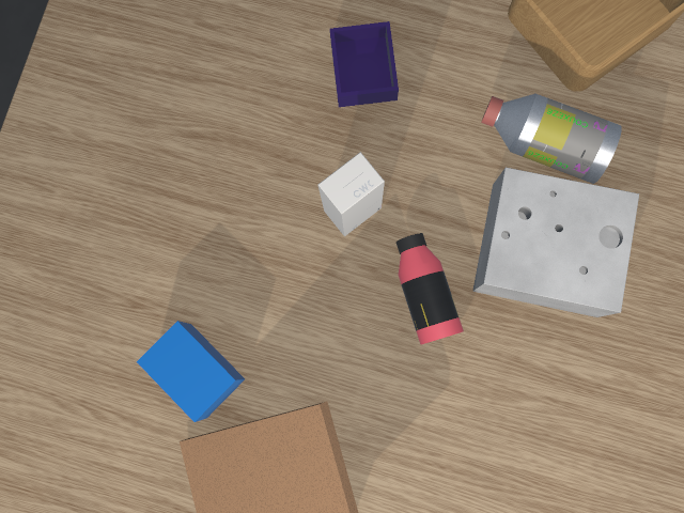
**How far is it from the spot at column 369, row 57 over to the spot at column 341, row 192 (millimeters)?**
roughly 218 mm

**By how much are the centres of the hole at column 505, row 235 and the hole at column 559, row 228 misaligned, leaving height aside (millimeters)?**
roughly 53 mm

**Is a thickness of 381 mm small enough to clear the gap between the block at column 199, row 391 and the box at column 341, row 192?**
no

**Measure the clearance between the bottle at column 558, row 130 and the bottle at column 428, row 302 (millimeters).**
roughly 129 mm

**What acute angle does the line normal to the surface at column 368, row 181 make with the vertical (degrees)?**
roughly 0°

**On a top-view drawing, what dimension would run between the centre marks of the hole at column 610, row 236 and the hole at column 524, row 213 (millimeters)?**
roughly 86 mm

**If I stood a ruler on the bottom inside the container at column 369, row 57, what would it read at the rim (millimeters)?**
roughly 26 mm

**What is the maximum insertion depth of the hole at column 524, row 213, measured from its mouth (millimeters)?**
roughly 23 mm

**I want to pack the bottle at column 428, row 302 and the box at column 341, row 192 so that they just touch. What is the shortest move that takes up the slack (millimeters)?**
roughly 42 mm

